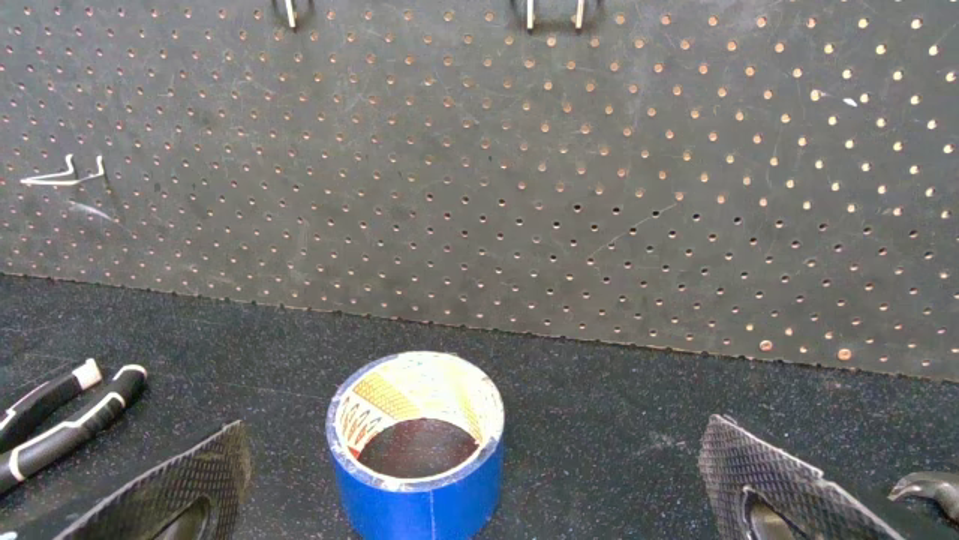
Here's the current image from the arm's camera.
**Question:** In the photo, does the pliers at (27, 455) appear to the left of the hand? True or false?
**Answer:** True

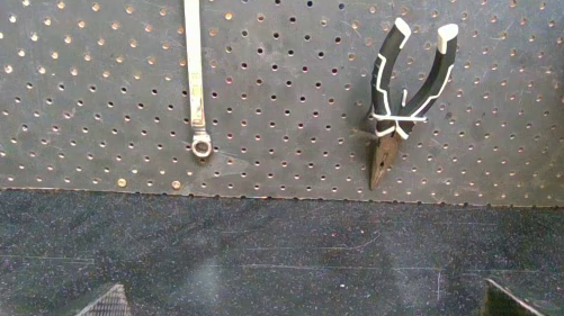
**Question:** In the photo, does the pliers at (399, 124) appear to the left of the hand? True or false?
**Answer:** False

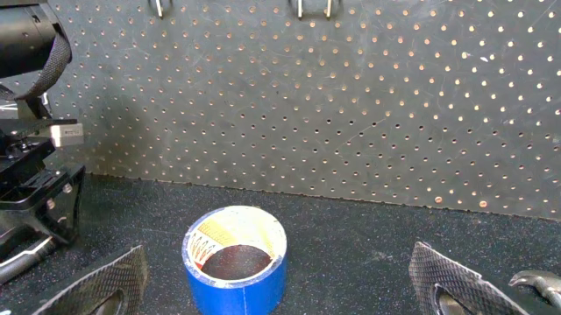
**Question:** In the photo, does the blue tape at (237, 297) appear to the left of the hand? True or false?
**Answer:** True

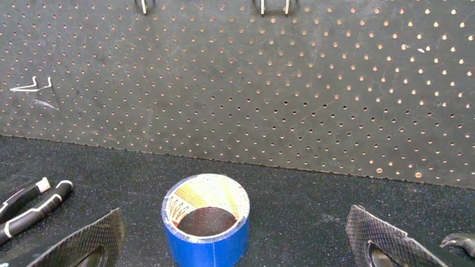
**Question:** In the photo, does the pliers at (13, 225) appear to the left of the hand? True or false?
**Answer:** True

